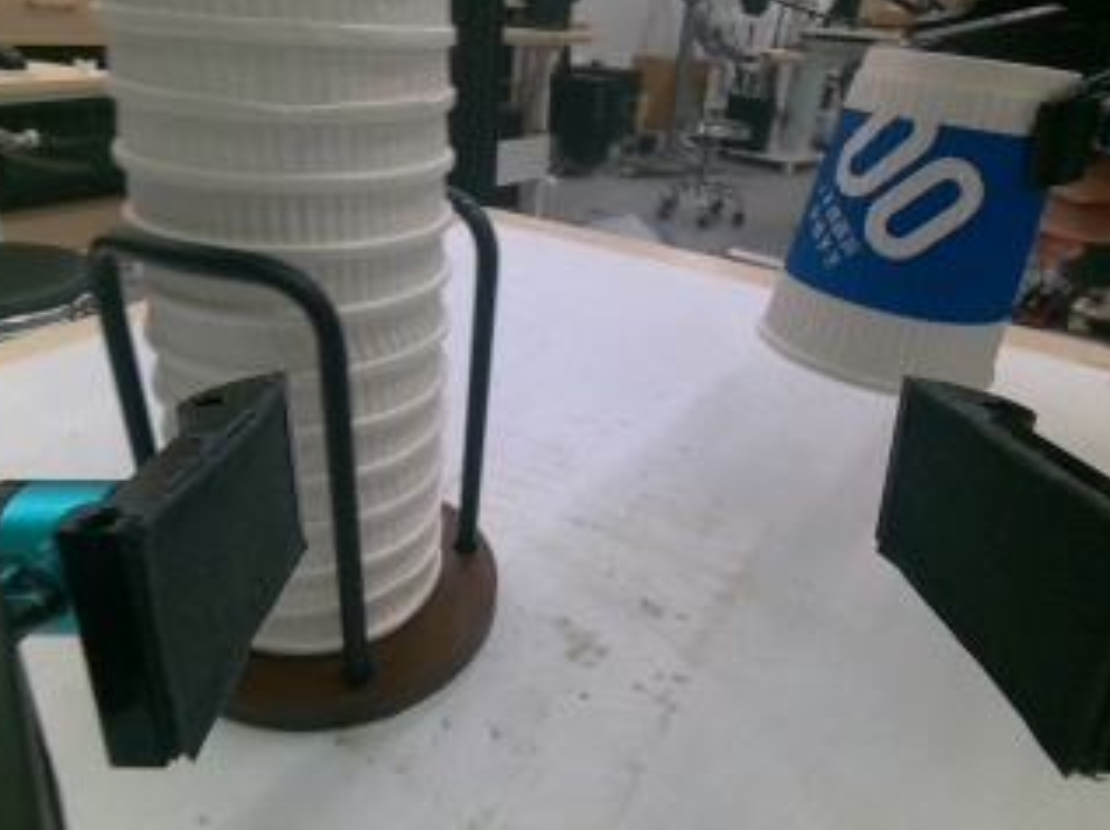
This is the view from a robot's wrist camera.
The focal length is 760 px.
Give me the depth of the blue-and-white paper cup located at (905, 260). 0.216 meters.
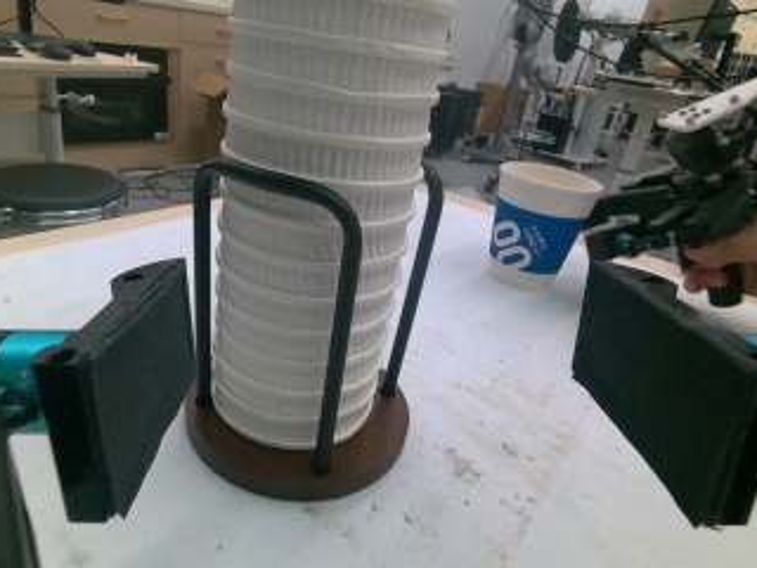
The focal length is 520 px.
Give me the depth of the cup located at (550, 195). 0.392 meters.
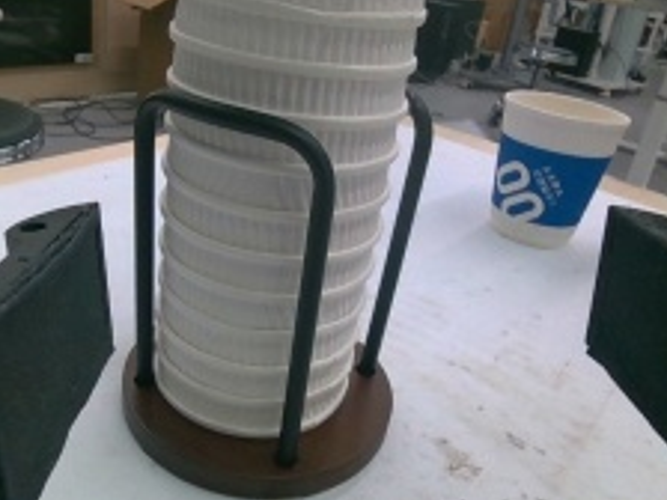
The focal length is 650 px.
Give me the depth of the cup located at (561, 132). 0.401 meters.
